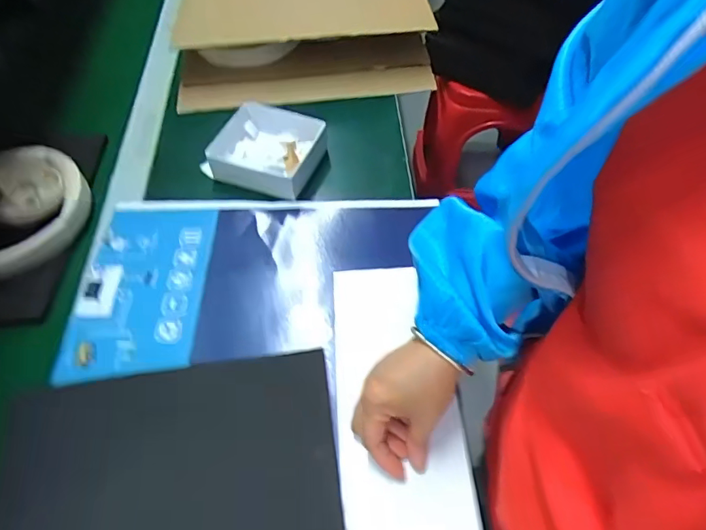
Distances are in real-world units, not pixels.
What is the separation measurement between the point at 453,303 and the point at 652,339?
167 mm

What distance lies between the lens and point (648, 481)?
0.597 feet

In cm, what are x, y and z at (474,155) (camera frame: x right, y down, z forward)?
(36.4, -32.7, 151.0)

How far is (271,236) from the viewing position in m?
0.522

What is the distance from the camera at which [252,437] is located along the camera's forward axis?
39.8 centimetres

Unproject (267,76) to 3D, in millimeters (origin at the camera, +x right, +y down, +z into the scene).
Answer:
(-113, -246, 663)

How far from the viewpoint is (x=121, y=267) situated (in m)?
0.495

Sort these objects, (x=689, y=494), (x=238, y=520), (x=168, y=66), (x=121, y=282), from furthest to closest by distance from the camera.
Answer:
(x=168, y=66)
(x=121, y=282)
(x=238, y=520)
(x=689, y=494)

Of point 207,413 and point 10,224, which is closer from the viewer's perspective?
point 207,413

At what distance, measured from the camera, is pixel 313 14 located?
1275 millimetres

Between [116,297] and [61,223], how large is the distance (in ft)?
0.321

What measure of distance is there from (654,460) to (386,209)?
15.47 inches

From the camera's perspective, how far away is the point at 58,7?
1.021 metres

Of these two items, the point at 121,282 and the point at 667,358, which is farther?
the point at 121,282

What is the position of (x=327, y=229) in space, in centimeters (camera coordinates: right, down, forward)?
(-2.6, -3.6, 52.4)

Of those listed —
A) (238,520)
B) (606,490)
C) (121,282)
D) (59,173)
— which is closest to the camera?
(606,490)

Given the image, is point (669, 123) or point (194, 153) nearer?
point (669, 123)

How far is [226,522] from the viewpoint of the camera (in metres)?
0.367

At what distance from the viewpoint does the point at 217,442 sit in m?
0.394

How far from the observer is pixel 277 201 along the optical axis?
21.40 inches

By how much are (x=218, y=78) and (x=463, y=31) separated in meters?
0.498

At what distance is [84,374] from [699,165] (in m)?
0.455

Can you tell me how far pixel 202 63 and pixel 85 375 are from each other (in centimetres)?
41.5
